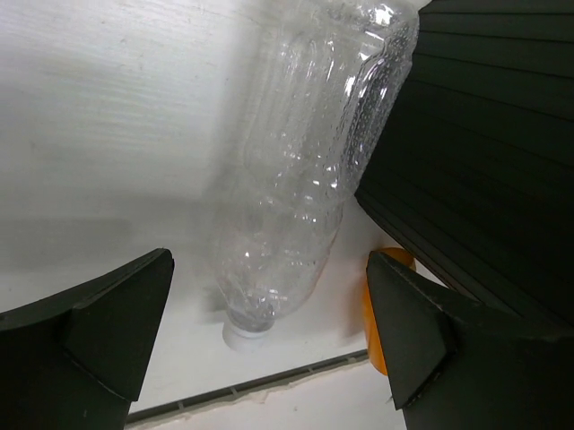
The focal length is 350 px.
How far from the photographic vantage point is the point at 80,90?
0.15 metres

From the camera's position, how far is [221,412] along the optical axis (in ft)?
1.07

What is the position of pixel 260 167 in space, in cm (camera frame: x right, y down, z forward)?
(-1.1, -2.7, 19.0)

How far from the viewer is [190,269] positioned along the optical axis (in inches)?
9.00

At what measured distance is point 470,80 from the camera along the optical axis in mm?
169

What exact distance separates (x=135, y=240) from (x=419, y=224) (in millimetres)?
162

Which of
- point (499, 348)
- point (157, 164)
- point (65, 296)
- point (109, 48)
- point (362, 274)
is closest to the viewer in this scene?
point (499, 348)

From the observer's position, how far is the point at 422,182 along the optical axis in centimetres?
19.0

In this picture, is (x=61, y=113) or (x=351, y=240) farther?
(x=351, y=240)

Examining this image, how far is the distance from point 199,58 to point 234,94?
25mm

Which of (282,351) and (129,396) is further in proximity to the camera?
(282,351)

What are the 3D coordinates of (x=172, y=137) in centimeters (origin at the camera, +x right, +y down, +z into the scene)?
(-5.5, -4.1, 17.9)

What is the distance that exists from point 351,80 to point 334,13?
0.03 m

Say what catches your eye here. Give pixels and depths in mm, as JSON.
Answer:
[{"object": "orange bottle", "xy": [370, 337], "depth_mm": 331}]

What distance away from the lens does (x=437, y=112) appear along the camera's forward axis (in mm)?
180

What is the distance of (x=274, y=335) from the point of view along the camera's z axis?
0.31 metres

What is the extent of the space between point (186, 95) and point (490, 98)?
0.14 meters

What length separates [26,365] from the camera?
6.7 centimetres
